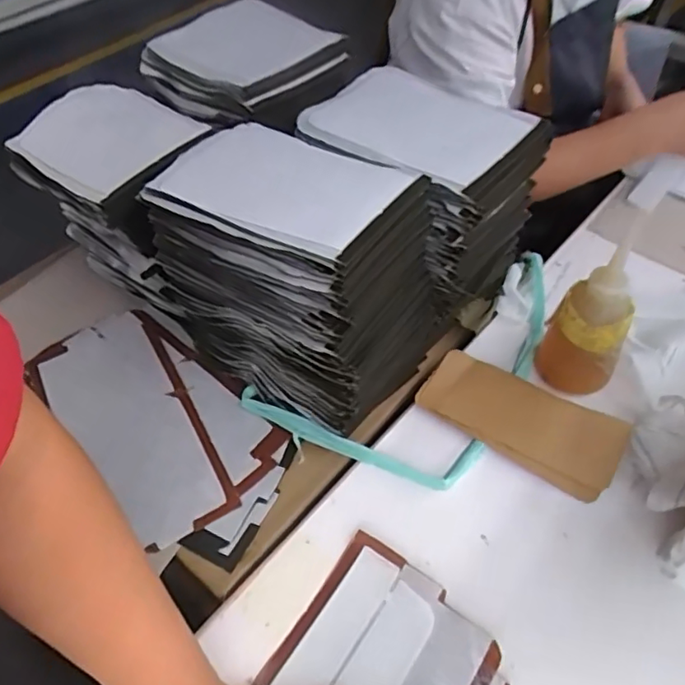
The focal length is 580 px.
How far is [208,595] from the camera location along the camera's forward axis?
0.45m

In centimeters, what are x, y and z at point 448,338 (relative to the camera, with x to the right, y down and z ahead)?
(10.5, -0.4, 57.6)

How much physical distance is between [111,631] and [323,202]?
297 mm

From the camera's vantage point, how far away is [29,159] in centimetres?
53.1

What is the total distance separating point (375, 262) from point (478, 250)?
0.14 meters

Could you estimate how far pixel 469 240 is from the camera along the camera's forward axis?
45.7 cm

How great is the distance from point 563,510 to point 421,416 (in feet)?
0.44

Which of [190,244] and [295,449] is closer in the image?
[190,244]

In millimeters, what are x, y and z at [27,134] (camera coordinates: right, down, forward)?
(-296, -196, 545)

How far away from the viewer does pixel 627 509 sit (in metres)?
0.44

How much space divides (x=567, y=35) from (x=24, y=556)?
2.482 ft

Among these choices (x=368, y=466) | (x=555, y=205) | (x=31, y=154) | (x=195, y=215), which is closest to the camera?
(x=195, y=215)

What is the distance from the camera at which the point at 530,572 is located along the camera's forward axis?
423mm

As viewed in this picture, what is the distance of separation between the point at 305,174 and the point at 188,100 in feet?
0.71

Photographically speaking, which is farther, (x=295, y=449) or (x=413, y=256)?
(x=295, y=449)

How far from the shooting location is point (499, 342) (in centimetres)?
56.2

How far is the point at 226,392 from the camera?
21.84 inches

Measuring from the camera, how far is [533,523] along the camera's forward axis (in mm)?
441

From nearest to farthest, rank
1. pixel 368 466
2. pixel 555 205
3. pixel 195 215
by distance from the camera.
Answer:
pixel 195 215 → pixel 368 466 → pixel 555 205

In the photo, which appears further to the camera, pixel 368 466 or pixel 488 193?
pixel 368 466

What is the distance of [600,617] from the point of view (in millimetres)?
403

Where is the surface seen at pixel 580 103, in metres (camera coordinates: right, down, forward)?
(0.322, -0.323, 0.782)

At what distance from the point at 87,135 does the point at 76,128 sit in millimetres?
19
